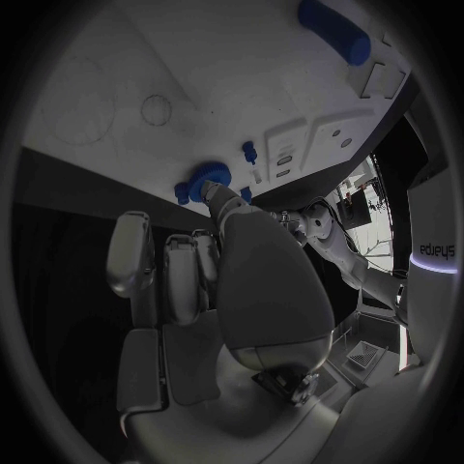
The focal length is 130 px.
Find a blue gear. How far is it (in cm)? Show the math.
Position in the image: (213, 171)
Endpoints: (188, 191), (227, 168)
Span in the image = sqrt((227 - 188)**2 + (191 - 168)**2) = 45 px
Physical span ~ 5.5 cm
Depth = focal length * physical span / span in the image = 130 * 5.5 / 45 = 15.9 cm
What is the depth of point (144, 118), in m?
0.07
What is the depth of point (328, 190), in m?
0.45
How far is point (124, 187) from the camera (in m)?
0.12
